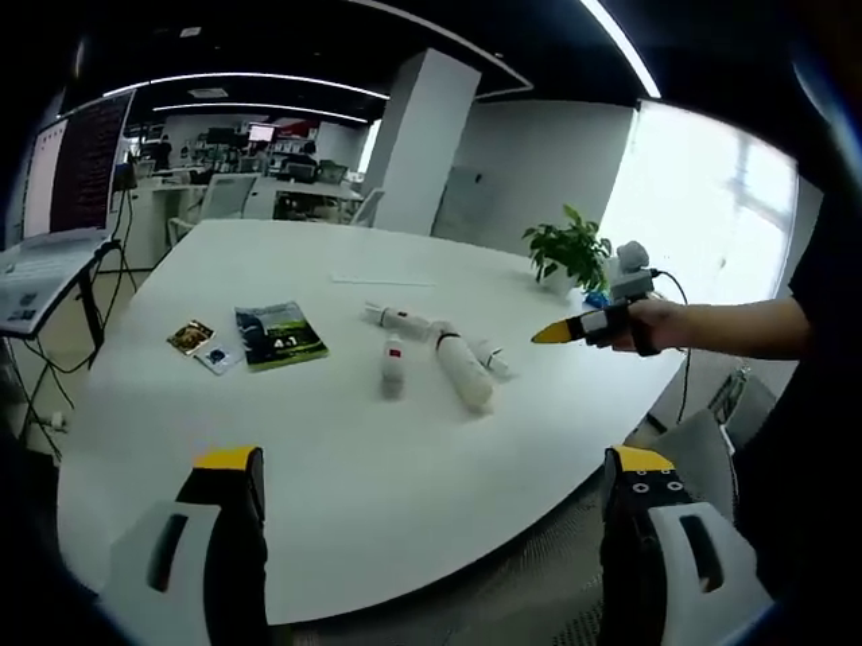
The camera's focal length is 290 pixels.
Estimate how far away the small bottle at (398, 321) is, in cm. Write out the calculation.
Real span ≈ 11.7 cm
Endpoints: (366, 310), (427, 331)
Span in the image = √((427 − 366)² + (331 − 310)²) = 65 px
Distance from the camera = focal length × real span / span in the image = 290 × 11.7 / 65 = 52.2 cm
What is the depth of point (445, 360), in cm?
42.2
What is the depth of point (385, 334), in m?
0.478
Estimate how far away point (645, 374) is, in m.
0.666
